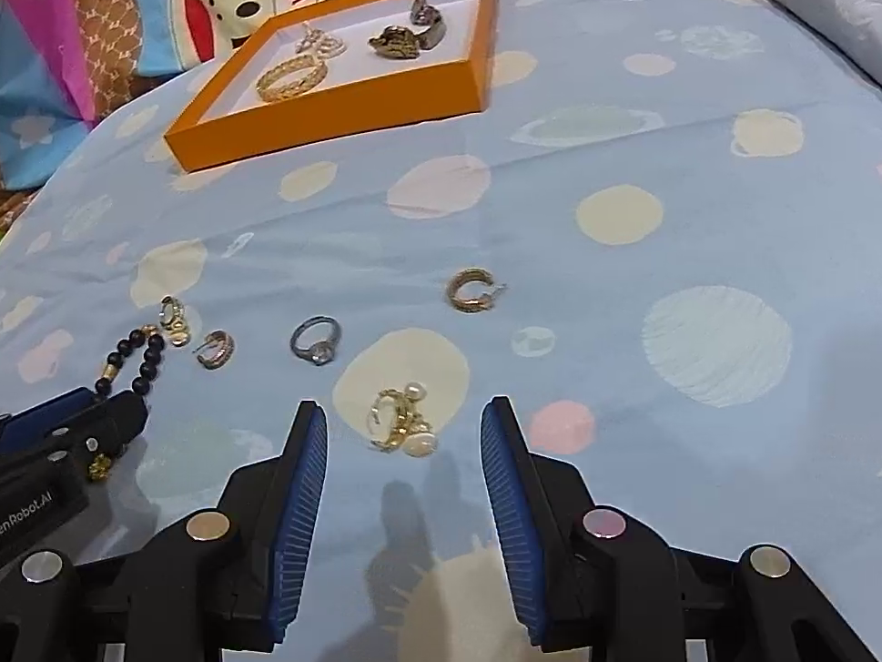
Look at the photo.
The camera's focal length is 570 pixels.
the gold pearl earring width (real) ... 0.020m
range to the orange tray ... 0.317m
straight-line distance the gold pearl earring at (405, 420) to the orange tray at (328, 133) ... 0.196m
